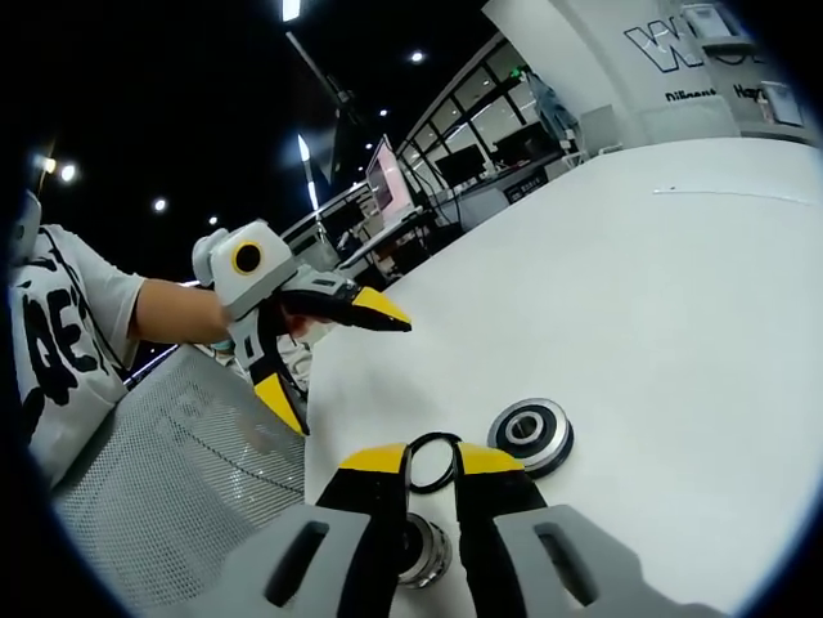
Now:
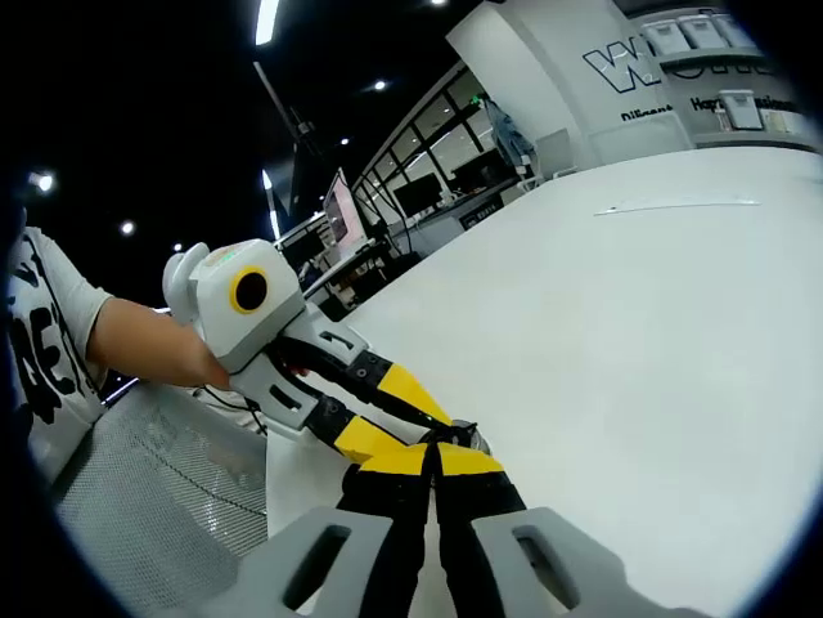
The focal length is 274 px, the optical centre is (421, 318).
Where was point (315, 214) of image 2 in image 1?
[355, 184]
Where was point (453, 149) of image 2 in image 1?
[494, 121]
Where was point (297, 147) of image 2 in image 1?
[340, 114]
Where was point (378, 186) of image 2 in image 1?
[418, 157]
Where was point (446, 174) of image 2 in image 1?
[488, 146]
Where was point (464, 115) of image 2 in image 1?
[505, 87]
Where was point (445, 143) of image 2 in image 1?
[486, 115]
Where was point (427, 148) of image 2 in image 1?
[468, 120]
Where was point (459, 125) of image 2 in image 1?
[500, 97]
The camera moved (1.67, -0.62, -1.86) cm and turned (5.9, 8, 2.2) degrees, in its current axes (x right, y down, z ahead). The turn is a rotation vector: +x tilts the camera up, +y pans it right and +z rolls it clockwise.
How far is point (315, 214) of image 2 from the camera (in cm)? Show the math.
Same point in image 1: (355, 184)
Lens distortion: too large to triangulate
Depth ~ 383.9 cm
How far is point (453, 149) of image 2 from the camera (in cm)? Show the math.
Same point in image 1: (494, 121)
Lens distortion: too large to triangulate
Depth ~ 266.5 cm
